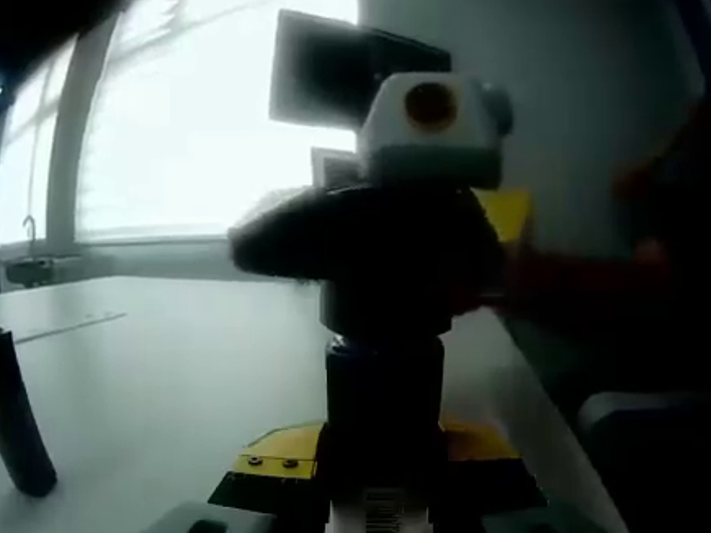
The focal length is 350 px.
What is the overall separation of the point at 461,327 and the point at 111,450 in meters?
0.417

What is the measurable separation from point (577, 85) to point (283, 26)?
40.99 inches

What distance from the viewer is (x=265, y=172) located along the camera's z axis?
132.4 cm

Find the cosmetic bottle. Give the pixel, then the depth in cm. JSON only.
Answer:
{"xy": [383, 438], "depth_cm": 8.8}

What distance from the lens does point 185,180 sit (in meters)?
1.430

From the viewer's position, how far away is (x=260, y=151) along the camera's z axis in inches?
52.17

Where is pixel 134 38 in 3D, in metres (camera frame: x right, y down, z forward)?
(-1.445, -1.505, 1.547)

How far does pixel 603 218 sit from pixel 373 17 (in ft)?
3.914

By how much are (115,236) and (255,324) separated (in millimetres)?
1653

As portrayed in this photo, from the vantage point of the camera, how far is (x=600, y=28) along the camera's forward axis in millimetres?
905

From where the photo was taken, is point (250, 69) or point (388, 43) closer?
point (388, 43)

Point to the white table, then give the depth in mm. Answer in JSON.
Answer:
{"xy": [159, 373], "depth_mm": 266}

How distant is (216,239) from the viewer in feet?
4.519

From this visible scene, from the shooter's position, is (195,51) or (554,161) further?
(195,51)

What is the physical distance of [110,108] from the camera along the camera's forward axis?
5.196 feet

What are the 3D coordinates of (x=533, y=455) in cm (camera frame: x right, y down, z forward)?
(9.7, 10.2, 15.0)

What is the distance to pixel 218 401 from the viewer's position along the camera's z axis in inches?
8.88

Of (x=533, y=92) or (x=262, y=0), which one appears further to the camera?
(x=262, y=0)

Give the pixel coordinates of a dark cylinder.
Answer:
(8, 409)

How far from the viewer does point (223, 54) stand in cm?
136.5
